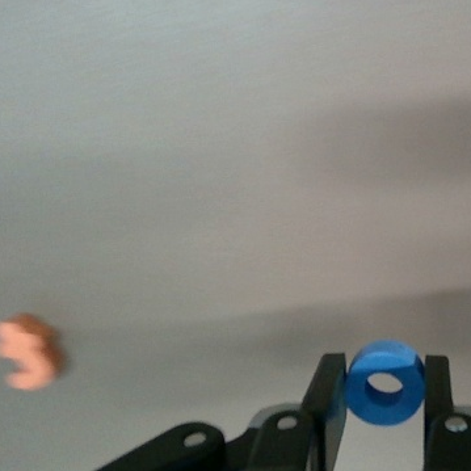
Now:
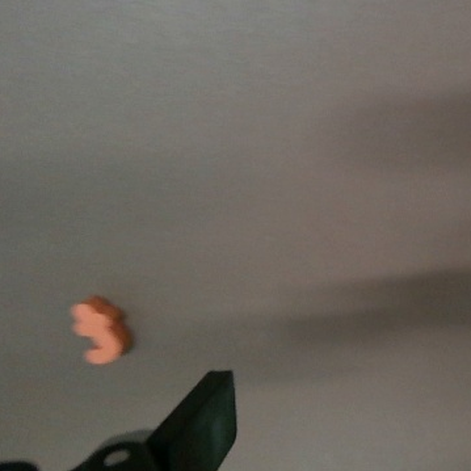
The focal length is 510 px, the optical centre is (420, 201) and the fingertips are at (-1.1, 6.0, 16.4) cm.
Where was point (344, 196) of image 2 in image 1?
[303, 209]
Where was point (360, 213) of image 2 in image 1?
[320, 228]
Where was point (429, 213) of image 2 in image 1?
[396, 230]
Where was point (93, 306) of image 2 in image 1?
[22, 325]
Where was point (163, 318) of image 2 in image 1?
[102, 338]
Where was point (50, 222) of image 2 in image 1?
out of view
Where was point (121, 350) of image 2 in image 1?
[52, 375]
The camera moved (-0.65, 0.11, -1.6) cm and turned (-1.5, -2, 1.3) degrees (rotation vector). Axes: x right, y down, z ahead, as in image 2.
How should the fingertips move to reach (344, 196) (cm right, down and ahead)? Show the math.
Same point in image 1: (303, 209)
Lens distortion: small
Corrected for the turn = (303, 209) rotated by (1.5, 2, -1.3) degrees = (322, 198)
Parallax in x = 322 − 344 = -22 px
Pixels from centre = 322 − 420 = -98 px
Depth = (focal length × move right − pixels from centre × move ahead) / parallax = (510 × (-0.65) − (-98) × (-1.6)) / (-22) = (-331.5 − 156.8) / (-22) = -488.3 / (-22) = 22.2 cm
Right of the camera = (x − centre x) × depth / focal length = (344 − 420) × 22.2 / 510 = -3.3 cm
Down from the camera = (y − centre y) × depth / focal length = (196 − 201) × 22.2 / 510 = -0.2 cm
Offset = (right, down, depth) − fingertips = (-3.3, -0.2, 22.2) − (-1.1, 6.0, 16.4) = (-2.2, -6.2, 5.8) cm
Between the fingers? no
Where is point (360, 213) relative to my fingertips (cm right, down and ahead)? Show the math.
Same point in image 1: (320, 228)
Lens distortion: small
Corrected for the turn = (320, 228) rotated by (1.5, 2, -1.3) degrees = (339, 217)
Parallax in x = 339 − 360 = -21 px
Pixels from centre = 339 − 420 = -81 px
Depth = (focal length × move right − pixels from centre × move ahead) / parallax = (510 × (-0.65) − (-81) × (-1.6)) / (-21) = (-331.5 − 129.6) / (-21) = -461.1 / (-21) = 22.0 cm
Right of the camera = (x − centre x) × depth / focal length = (360 − 420) × 22.0 / 510 = -2.6 cm
Down from the camera = (y − centre y) × depth / focal length = (213 − 201) × 22.0 / 510 = 0.5 cm
Offset = (right, down, depth) − fingertips = (-2.6, 0.5, 22.0) − (-1.1, 6.0, 16.4) = (-1.5, -5.5, 5.6) cm
Between the fingers? no
